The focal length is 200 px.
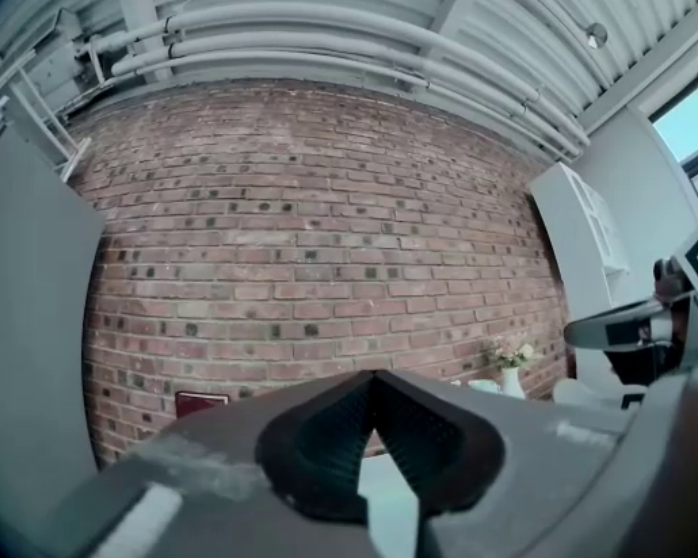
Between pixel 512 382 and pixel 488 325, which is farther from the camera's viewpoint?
pixel 488 325

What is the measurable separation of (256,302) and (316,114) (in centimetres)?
91.1

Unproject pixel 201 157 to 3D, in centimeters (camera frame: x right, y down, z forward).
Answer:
(-61.5, -48.2, 66.4)

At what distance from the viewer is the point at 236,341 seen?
1.792 feet

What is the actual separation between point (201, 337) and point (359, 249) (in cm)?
56.5

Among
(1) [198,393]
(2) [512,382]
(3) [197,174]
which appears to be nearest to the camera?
(1) [198,393]

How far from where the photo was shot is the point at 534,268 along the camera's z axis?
0.831 m

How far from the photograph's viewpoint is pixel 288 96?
83.2 cm

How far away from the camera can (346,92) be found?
917 mm

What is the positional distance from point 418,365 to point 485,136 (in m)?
1.593

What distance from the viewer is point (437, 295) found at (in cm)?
69.0

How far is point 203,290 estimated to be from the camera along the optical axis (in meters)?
0.562

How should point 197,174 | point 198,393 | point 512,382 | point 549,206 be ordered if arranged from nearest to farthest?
point 198,393 < point 512,382 < point 197,174 < point 549,206

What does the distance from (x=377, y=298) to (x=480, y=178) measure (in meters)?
0.927

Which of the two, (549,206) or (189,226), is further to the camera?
(549,206)

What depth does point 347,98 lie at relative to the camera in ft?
2.959

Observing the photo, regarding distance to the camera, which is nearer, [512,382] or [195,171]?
[512,382]

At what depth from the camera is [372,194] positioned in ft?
2.457

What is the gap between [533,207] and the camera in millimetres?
969

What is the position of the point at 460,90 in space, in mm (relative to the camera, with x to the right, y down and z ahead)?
(698, -1225, 894)

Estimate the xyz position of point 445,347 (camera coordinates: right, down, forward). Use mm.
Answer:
(329, 242, 647)

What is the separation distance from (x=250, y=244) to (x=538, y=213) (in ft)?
5.306

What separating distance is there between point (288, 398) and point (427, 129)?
1.344 meters
